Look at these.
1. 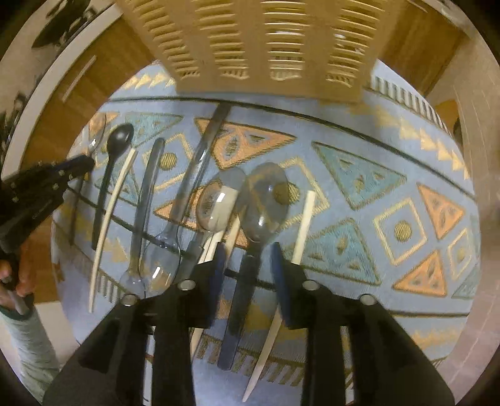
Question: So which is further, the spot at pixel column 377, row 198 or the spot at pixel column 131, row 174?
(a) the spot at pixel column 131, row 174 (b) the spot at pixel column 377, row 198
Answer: (a) the spot at pixel column 131, row 174

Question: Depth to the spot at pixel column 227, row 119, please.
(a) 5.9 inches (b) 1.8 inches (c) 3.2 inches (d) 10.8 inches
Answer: (a) 5.9 inches

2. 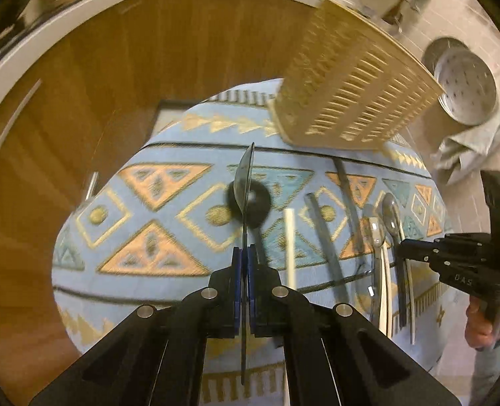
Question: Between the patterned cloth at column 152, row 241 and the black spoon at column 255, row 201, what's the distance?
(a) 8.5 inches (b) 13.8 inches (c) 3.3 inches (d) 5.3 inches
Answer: (c) 3.3 inches

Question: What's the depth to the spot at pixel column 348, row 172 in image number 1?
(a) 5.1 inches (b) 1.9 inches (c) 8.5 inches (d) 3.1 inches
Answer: (a) 5.1 inches

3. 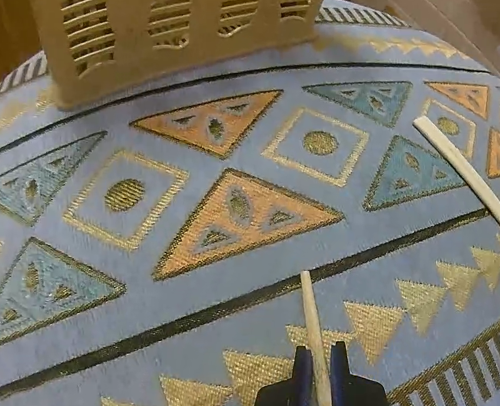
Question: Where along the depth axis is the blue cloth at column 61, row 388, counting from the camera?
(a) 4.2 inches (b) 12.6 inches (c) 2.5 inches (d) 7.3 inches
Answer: (a) 4.2 inches

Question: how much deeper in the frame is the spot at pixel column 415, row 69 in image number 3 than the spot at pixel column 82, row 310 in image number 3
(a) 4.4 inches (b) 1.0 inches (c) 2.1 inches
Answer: (a) 4.4 inches

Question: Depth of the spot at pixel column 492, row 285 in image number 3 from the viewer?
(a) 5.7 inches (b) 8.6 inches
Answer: (a) 5.7 inches

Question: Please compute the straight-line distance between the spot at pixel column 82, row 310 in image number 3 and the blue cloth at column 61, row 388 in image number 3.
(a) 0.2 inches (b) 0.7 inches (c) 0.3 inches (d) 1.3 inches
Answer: (d) 1.3 inches

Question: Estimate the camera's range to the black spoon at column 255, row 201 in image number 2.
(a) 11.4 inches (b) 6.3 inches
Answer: (b) 6.3 inches

